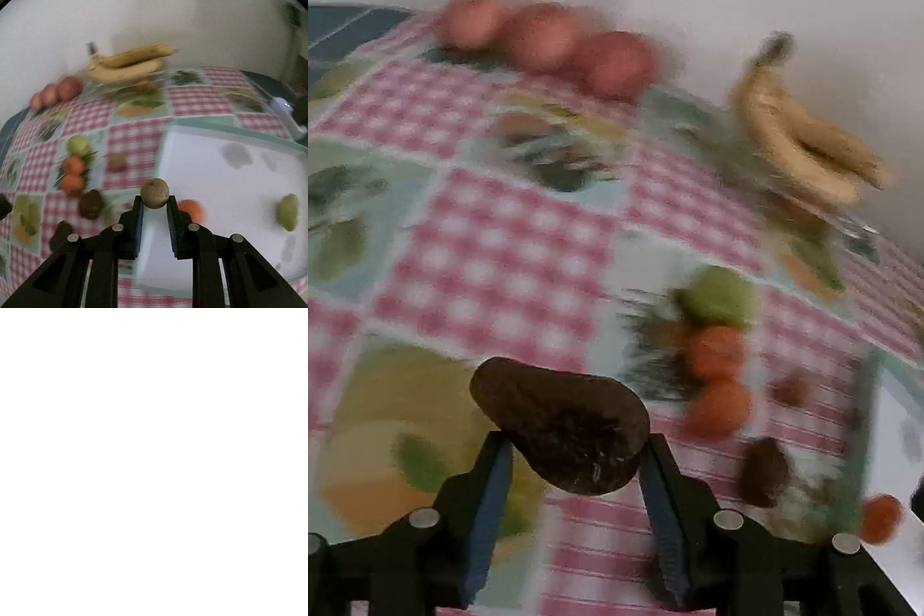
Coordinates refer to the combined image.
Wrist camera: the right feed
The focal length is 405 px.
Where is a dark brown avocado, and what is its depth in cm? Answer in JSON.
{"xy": [564, 429], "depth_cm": 11.3}
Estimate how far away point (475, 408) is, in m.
0.194
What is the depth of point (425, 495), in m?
0.169
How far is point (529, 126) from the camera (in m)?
0.289
